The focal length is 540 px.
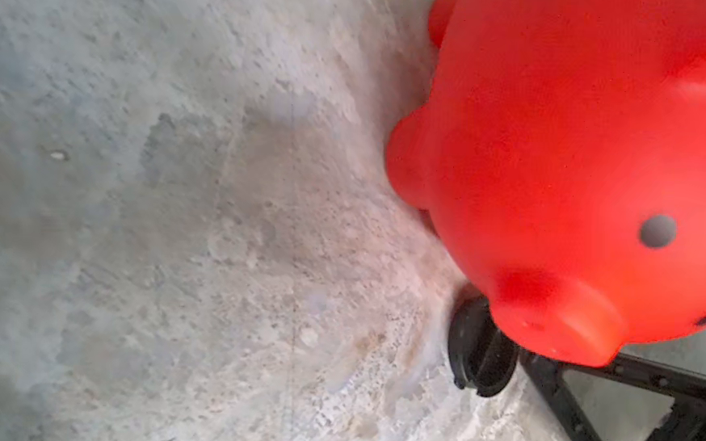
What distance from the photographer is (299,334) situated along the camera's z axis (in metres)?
0.149

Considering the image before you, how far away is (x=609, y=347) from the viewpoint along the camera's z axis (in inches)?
4.99

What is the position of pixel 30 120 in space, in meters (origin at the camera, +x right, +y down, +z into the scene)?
(-0.063, -0.017, 0.116)

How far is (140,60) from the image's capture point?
13.2 centimetres

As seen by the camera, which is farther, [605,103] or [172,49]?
[172,49]

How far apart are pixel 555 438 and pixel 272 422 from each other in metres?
0.144

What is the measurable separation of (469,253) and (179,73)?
0.263 feet

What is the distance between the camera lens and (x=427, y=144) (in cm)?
14.3

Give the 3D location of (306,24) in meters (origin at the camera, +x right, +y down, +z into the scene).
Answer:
(-0.012, -0.049, 0.162)

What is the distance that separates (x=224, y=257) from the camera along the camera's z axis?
0.138 metres

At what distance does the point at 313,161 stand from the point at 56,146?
0.205ft

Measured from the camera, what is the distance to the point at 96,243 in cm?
12.1

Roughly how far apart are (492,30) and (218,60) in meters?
0.066

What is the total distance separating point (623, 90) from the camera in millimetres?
108

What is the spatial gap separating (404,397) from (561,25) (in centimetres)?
11.0

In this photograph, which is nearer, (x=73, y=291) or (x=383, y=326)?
(x=73, y=291)

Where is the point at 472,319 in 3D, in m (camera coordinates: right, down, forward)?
(0.042, 0.033, 0.186)

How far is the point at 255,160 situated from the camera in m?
0.147

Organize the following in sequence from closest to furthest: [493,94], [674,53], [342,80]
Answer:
[674,53], [493,94], [342,80]

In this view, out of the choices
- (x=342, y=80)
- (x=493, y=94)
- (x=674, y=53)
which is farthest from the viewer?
(x=342, y=80)

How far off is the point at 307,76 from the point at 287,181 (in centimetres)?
2.9

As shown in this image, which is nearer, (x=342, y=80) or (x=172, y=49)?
(x=172, y=49)

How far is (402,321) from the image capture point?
0.568 ft
